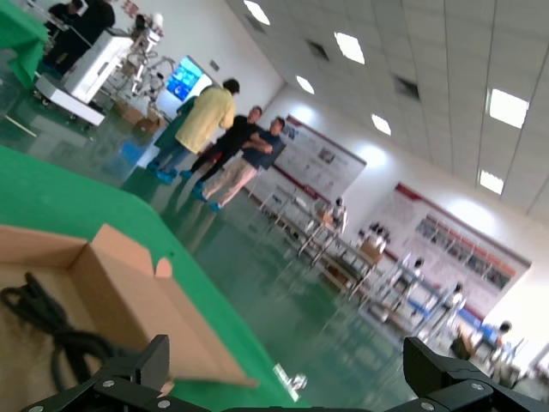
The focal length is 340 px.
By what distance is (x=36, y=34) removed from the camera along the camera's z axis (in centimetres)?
241.1

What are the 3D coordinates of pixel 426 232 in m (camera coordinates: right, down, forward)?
(1.872, 0.309, 4.166)

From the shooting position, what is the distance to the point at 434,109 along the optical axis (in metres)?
3.930

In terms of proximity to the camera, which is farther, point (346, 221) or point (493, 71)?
point (346, 221)

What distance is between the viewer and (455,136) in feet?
13.084

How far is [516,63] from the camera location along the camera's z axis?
2.746 metres

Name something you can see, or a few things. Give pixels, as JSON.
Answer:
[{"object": "black cord", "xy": [44, 323]}]

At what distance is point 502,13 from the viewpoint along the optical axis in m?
2.536

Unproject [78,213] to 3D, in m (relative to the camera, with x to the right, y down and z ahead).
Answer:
(-0.357, 0.011, 0.603)

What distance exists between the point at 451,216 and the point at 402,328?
1.508 m

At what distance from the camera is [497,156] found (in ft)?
12.259

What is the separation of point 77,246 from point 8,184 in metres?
0.213

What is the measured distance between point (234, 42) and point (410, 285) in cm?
465.6

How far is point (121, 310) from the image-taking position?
1.315 ft

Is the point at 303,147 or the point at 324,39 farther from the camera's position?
the point at 303,147

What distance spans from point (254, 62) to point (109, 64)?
10.602ft

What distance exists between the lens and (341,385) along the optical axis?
209.3cm

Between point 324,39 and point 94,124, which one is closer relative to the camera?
point 94,124
